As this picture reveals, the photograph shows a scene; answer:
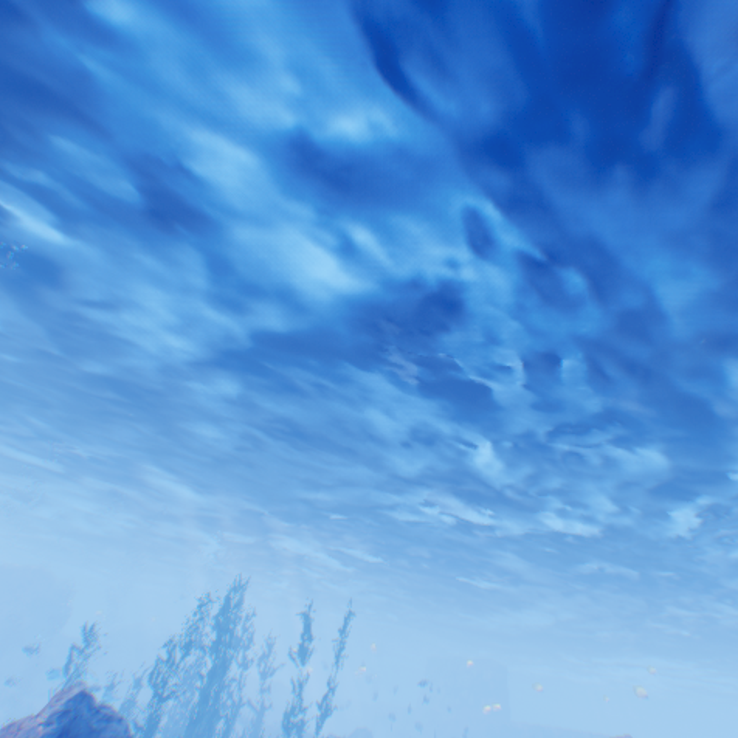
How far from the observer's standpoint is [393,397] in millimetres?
14344

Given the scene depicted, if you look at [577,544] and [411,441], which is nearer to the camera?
[411,441]

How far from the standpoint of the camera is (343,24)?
6800 millimetres

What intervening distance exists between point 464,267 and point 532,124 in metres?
3.02

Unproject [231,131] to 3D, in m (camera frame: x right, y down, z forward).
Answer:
(-2.26, -3.96, 8.51)

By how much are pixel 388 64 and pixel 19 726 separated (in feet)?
37.6

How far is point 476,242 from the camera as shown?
9213 millimetres

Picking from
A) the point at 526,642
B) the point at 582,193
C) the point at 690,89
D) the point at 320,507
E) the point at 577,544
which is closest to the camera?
the point at 690,89

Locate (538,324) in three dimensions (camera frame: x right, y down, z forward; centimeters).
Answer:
(372, -96, 1062)

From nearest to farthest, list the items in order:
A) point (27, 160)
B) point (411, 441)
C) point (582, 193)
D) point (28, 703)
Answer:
point (582, 193), point (27, 160), point (411, 441), point (28, 703)

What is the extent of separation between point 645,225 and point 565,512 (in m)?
13.4

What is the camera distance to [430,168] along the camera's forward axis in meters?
8.21

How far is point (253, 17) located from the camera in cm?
701

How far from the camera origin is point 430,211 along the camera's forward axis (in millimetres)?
8895

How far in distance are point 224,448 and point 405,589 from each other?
863 inches

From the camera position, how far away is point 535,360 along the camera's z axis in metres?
11.6

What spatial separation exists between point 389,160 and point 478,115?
160 centimetres

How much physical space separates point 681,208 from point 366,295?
6.13 meters

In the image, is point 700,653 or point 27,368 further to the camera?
point 700,653

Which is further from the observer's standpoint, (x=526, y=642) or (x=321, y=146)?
(x=526, y=642)

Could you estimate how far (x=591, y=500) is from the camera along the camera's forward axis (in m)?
17.2

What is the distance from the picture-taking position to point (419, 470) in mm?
18129

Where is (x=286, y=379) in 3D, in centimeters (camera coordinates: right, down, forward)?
(-240, 31, 1475)
